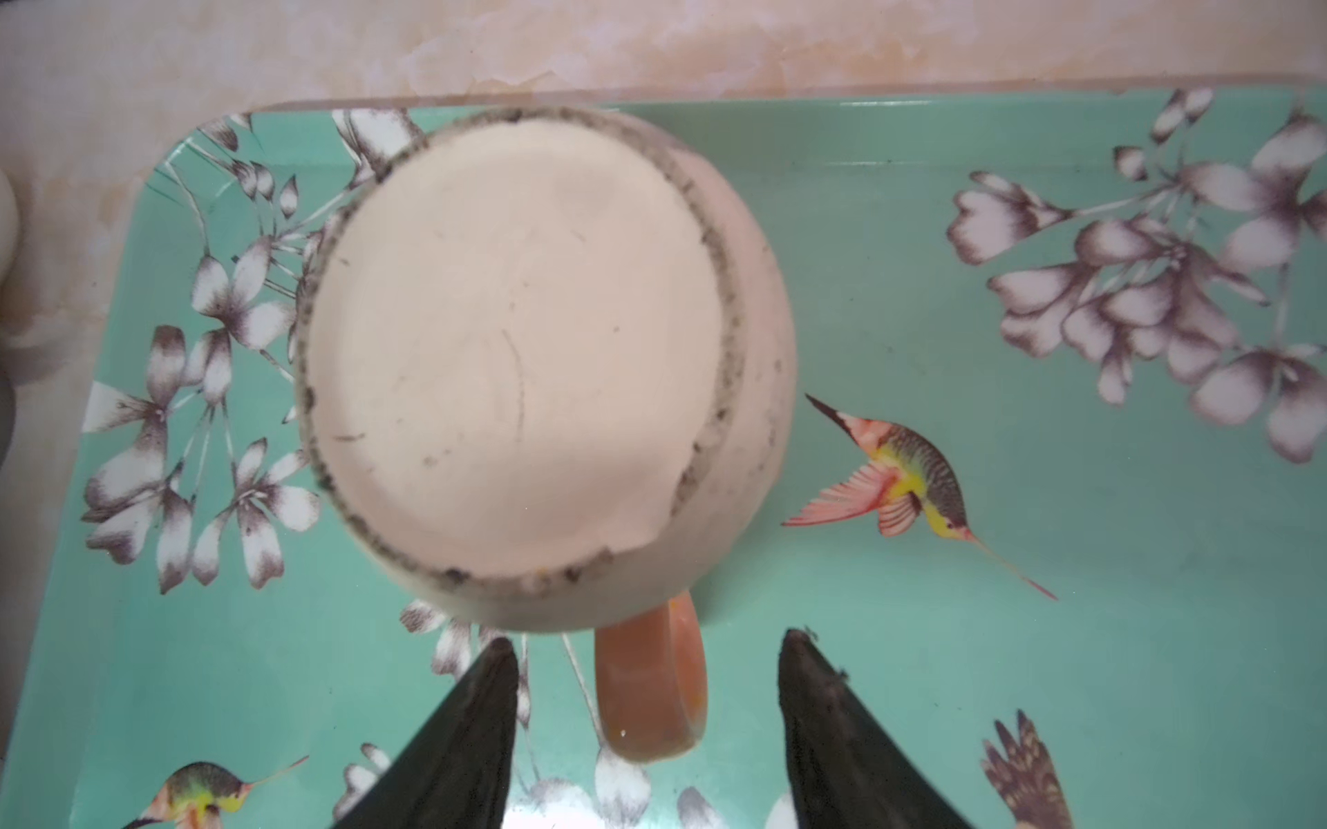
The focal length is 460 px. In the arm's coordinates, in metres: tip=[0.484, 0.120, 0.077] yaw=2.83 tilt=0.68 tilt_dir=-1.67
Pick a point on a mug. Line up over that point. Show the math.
Mug: pixel (518, 345)
Going straight down, the gripper lands at: (679, 604)
Error right in the image ≈ -0.015 m
Error up in the image ≈ 0.052 m
Image right, in the arm's axes = (cos(yaw), sin(yaw)) = (cos(2.83), sin(2.83)) = (-0.952, 0.307)
Image up, in the arm's axes = (-sin(yaw), cos(yaw)) = (-0.307, -0.952)
Move = error right × image right + error up × image up = -0.015 × (-0.952, 0.307) + 0.052 × (-0.307, -0.952) = (-0.002, -0.054) m
Goal = tip + move = (0.484, 0.120) + (-0.002, -0.054) = (0.482, 0.066) m
Distance to move = √((-0.002)² + (-0.054)²) = 0.054 m
Lined up before moving (within 0.02 m)? 0.054 ≥ 0.02, so no
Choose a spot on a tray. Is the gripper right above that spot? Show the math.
Tray: pixel (1078, 575)
Going straight down, the gripper lands at: (679, 604)
Error right in the image ≈ 0.116 m
Error up in the image ≈ 0.011 m
Image right, in the arm's axes = (cos(yaw), sin(yaw)) = (cos(2.83), sin(2.83)) = (-0.952, 0.307)
Image up, in the arm's axes = (-sin(yaw), cos(yaw)) = (-0.307, -0.952)
Move = error right × image right + error up × image up = 0.116 × (-0.952, 0.307) + 0.011 × (-0.307, -0.952) = (-0.114, 0.025) m
Goal = tip + move = (0.484, 0.120) + (-0.114, 0.025) = (0.370, 0.145) m
Distance to move = √((-0.114)² + 0.025²) = 0.117 m
Lined up (within 0.02 m)? 0.117 ≥ 0.02, so no
